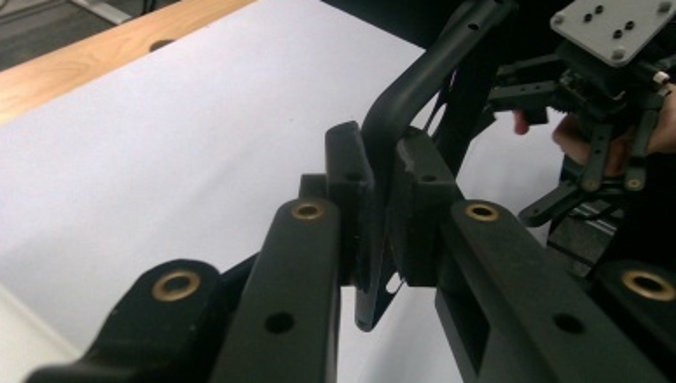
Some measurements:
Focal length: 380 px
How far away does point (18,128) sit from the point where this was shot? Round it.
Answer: Approximately 36 cm.
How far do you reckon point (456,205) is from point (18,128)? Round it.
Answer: Approximately 43 cm.
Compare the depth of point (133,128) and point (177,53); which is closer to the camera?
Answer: Point (133,128).
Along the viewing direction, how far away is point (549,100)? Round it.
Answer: Approximately 28 cm.
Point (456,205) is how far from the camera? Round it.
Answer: Approximately 8 cm.
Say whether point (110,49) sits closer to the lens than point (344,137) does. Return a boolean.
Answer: False
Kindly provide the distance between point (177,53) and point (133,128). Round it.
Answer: Approximately 14 cm.
